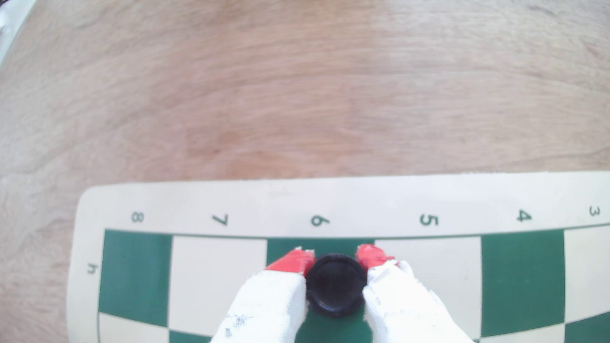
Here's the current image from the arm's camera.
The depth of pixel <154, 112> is 7in.
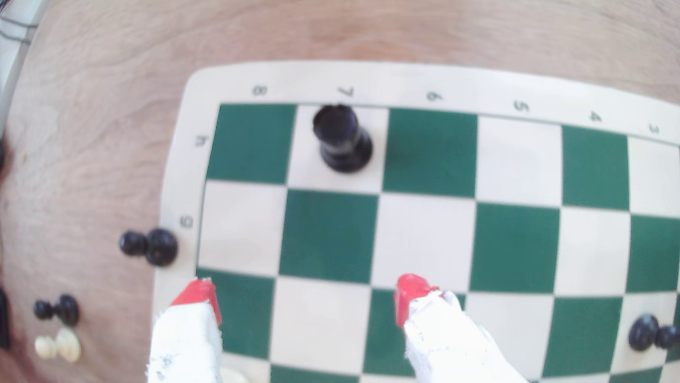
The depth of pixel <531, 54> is 7in.
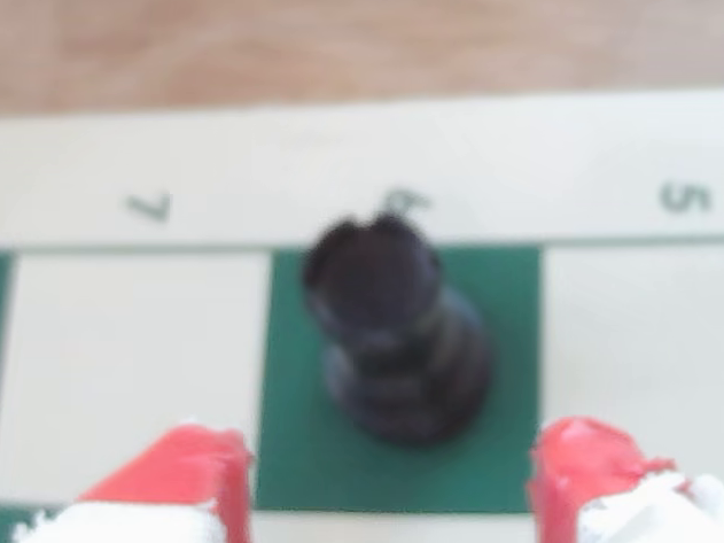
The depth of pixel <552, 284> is 8in.
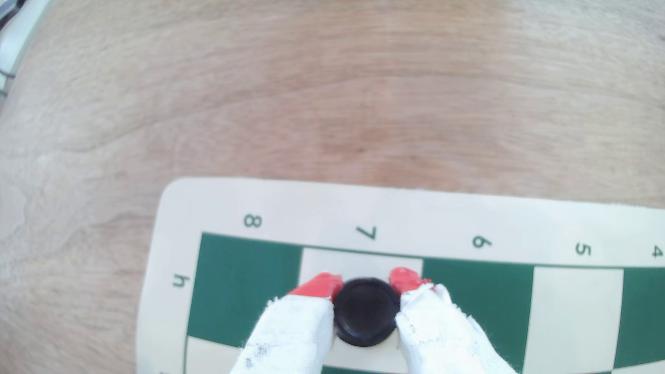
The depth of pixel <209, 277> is 6in.
